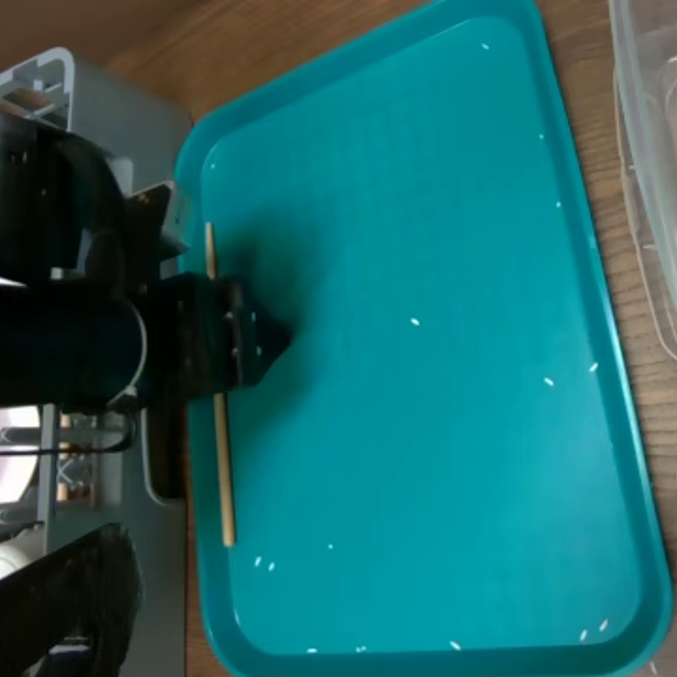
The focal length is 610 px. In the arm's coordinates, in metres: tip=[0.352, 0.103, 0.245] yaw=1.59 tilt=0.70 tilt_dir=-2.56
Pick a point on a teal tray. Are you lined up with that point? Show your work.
Teal tray: pixel (452, 542)
Spot straight below the gripper: (624, 468)
Gap right in the image: about -0.099 m
Gap up in the image: about -0.045 m
Image right, in the arm's axes = (cos(yaw), sin(yaw)) = (cos(1.59), sin(1.59)) = (-0.019, 1.000)
Image up, in the arm's axes = (-sin(yaw), cos(yaw)) = (-1.000, -0.019)
Move = gap right * image right + gap up * image up = -0.099 * (-0.019, 1.000) + (-0.045) * (-1.000, -0.019) = (0.047, -0.098) m
New position = tip + move = (0.352, 0.103) + (0.047, -0.098) = (0.399, 0.005) m
Length of the move = sqrt(0.047^2 + (-0.098)^2) = 0.109 m
Lined up (within 0.02 m)? 0.109 >= 0.02, so no
